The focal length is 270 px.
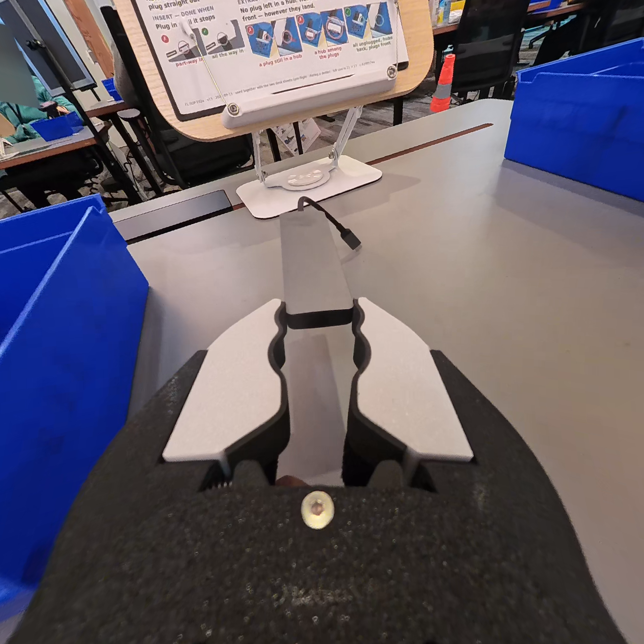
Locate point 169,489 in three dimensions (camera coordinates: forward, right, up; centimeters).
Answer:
(5.6, -3.1, -3.4)

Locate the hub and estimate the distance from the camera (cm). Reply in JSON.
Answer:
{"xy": [313, 265], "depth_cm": 14.7}

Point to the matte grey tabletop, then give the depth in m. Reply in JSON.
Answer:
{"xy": [488, 313], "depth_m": 0.224}

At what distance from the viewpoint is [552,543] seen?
48 millimetres

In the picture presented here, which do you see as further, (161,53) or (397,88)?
(397,88)

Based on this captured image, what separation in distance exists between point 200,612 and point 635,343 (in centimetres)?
27.9

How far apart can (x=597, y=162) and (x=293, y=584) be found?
0.475m

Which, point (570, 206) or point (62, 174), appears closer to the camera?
point (570, 206)

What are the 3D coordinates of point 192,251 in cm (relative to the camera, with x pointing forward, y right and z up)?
(37.0, -17.8, 9.7)

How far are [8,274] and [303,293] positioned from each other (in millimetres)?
345

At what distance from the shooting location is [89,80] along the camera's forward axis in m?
1.241

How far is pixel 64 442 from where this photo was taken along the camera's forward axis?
0.139 meters

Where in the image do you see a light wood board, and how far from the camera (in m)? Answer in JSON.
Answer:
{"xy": [414, 80], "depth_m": 0.342}

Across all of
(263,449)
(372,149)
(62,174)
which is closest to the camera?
(263,449)

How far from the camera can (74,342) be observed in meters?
0.167

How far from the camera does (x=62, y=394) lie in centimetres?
14.6

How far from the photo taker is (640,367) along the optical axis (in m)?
0.176

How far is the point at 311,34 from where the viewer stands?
0.304 m

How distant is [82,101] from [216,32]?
12.769ft

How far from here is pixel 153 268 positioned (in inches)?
13.94
